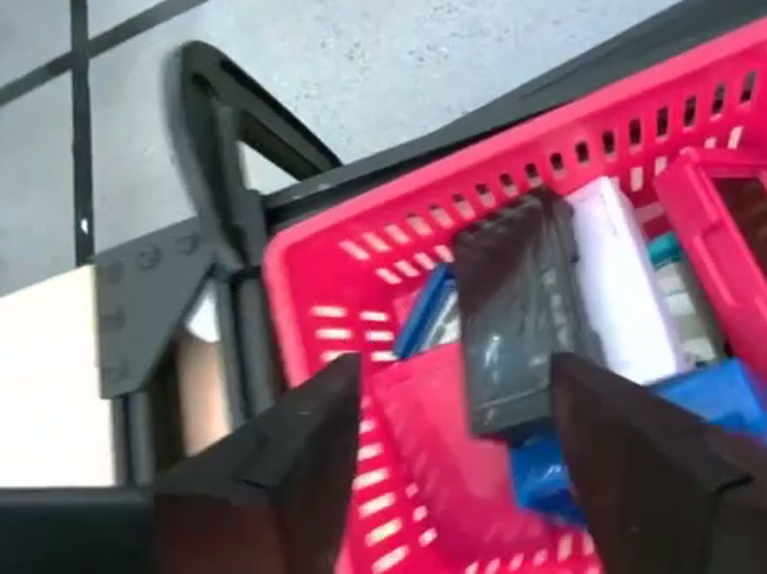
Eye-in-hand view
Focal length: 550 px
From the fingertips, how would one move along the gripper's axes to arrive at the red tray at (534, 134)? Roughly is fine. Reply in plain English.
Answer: In the end effector's own frame, reaching the red tray at (534, 134) takes a move of 21 mm right, 43 mm up and 36 mm forward.
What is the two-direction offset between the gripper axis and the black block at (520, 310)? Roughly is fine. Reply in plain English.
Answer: To point right at the black block at (520, 310), I need to shift 19 mm right and 2 mm up.
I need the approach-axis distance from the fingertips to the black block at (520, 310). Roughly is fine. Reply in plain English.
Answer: Along where the gripper points, the separation between its tips and the black block at (520, 310) is 26 mm.
